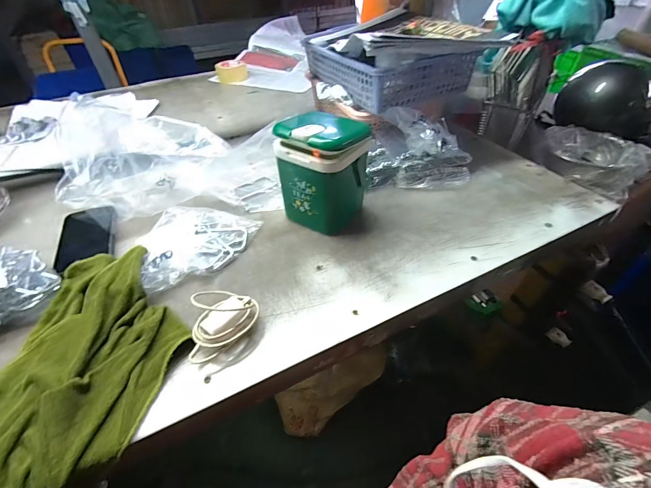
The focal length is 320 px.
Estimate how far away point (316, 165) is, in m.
0.451
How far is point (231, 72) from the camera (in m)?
1.107
